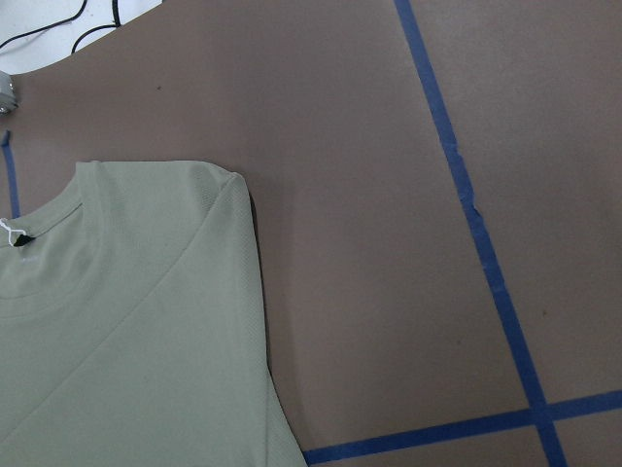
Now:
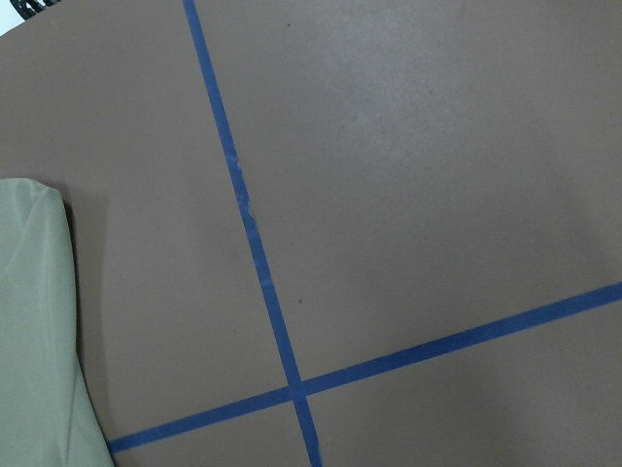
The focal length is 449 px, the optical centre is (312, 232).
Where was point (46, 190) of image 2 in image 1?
[232, 175]
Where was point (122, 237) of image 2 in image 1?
[315, 230]
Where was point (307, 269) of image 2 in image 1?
[552, 275]
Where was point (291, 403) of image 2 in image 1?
[533, 427]
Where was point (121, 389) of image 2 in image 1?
[319, 396]
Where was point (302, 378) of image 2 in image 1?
[548, 401]
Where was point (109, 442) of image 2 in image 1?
[305, 452]
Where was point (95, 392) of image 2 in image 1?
[287, 396]
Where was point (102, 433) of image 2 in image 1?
[297, 442]
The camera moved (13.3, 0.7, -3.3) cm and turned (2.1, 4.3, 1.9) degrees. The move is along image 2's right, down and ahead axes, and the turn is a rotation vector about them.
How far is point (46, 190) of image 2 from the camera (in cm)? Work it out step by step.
Same point in image 1: (232, 175)
Lens distortion: small
Corrected for the turn = (232, 175) rotated by (-2.1, -4.3, -1.9) degrees = (195, 194)
Shift in x = 195 - 46 = 149 px
Pixels from centre = 195 - 312 = -117 px
Depth = (focal length * move right - pixels from centre * move ahead) / shift = (449 * 13.3 - (-117) * (-3.3)) / 149 = (5971.7 - 386.1) / 149 = 5585.6 / 149 = 37.5 cm
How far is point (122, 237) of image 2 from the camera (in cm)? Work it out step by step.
Same point in image 1: (315, 230)
Lens distortion: small
Corrected for the turn = (315, 230) rotated by (-2.1, -4.3, -1.9) degrees = (281, 247)
Shift in x = 281 - 122 = 159 px
Pixels from centre = 281 - 312 = -31 px
Depth = (focal length * move right - pixels from centre * move ahead) / shift = (449 * 13.3 - (-31) * (-3.3)) / 159 = (5971.7 - 102.3) / 159 = 5869.4 / 159 = 36.9 cm
